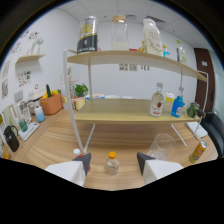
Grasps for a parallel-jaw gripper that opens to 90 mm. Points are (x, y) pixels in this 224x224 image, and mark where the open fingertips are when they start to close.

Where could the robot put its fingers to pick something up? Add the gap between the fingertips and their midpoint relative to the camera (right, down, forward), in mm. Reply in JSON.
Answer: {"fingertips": [[73, 160], [85, 155]], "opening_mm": 39, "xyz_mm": [-92, 128, 211]}

